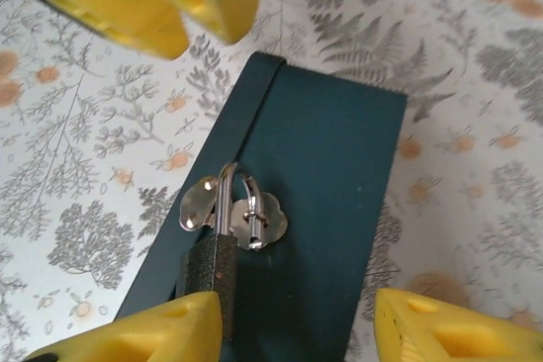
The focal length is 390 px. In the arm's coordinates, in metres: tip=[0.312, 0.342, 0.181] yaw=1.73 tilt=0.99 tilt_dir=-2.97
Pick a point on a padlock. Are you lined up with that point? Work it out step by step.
Padlock: pixel (213, 268)
Going straight down, the gripper lands at: (300, 331)
Error right in the image ~ -0.023 m
Error up in the image ~ 0.013 m
Image right, in the arm's axes = (cos(yaw), sin(yaw)) = (cos(1.73), sin(1.73)) = (-0.159, 0.987)
Image up, in the arm's axes = (-sin(yaw), cos(yaw)) = (-0.987, -0.159)
Move = error right * image right + error up * image up = -0.023 * (-0.159, 0.987) + 0.013 * (-0.987, -0.159) = (-0.009, -0.025) m
Goal = tip + move = (0.312, 0.342) + (-0.009, -0.025) = (0.303, 0.317) m
Distance to move = sqrt((-0.009)**2 + (-0.025)**2) = 0.027 m
Lined up (within 0.02 m)? 0.027 >= 0.02, so no
